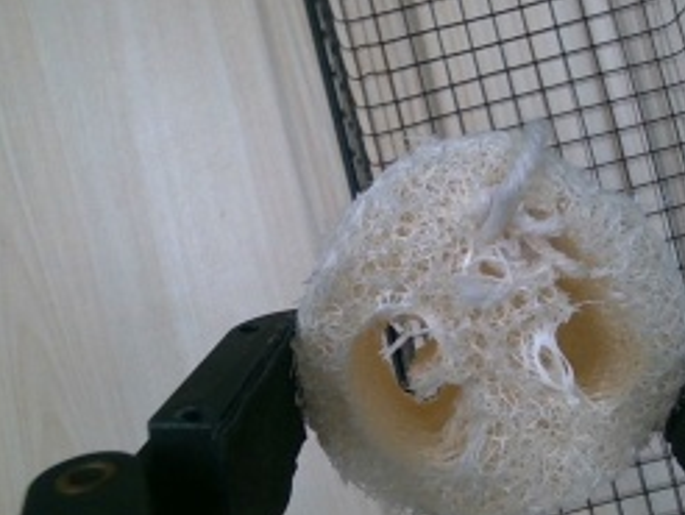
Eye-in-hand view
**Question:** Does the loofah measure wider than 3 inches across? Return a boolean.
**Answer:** false

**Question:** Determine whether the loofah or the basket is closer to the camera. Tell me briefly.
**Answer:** I'd say the loofah.

